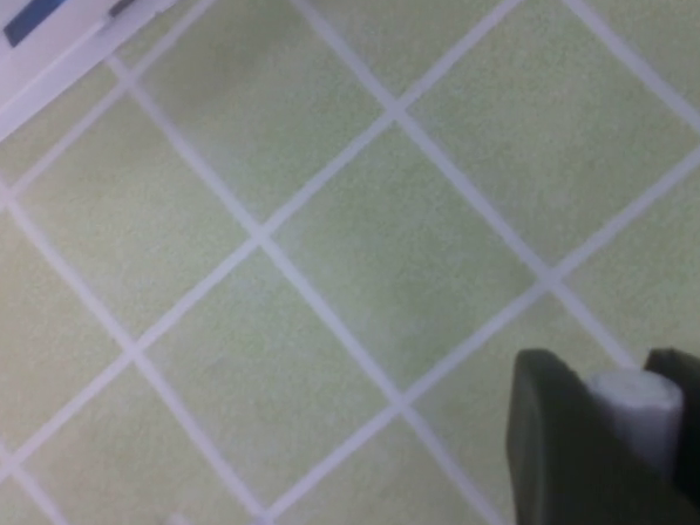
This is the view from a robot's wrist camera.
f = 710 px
Is it more than 4 in from the camera to the surface at column 360, row 134? Yes or no?
Answer: Yes.
From this vantage point, how far off is the surface at column 167, row 457?
Answer: Somewhere near 6.5 in.
What distance separates the surface at column 355, row 11 from the camera?
Answer: The camera is 6.3 in from the surface at column 355, row 11.
Estimate, in the real 3D scene, the distance from the surface at column 127, row 358 to the surface at column 0, row 367.
Answer: I get 1.3 in.
